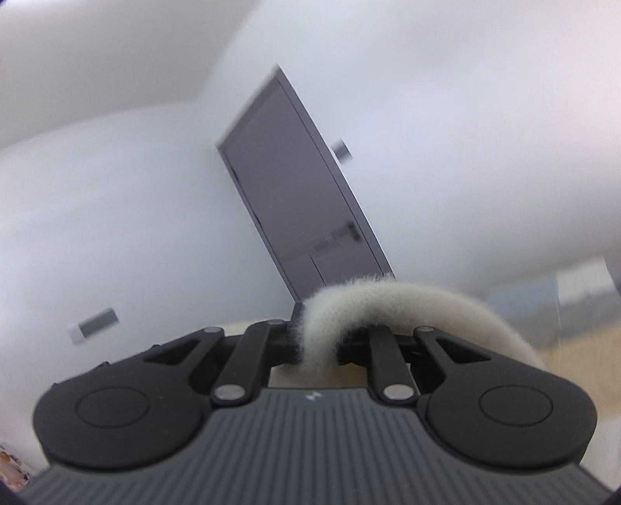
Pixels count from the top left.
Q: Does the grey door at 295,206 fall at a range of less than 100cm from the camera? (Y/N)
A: N.
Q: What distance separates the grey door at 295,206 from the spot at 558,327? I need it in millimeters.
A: 1651mm.
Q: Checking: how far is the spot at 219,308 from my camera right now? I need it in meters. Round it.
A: 1.87m.
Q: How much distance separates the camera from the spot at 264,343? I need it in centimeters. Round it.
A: 8cm.
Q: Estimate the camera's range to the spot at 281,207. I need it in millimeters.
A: 2000mm.
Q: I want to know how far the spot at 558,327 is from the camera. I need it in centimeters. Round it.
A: 47cm.
